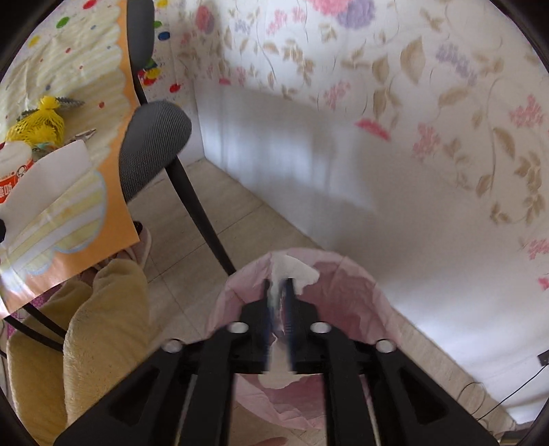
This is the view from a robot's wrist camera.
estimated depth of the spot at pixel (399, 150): 31 cm
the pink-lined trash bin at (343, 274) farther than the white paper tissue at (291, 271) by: 19 cm
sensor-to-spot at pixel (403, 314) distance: 53 cm
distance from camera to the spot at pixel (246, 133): 63 cm
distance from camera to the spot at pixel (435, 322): 43 cm
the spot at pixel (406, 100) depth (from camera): 24 cm
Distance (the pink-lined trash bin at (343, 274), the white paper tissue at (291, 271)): 21 cm
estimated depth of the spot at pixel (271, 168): 64 cm
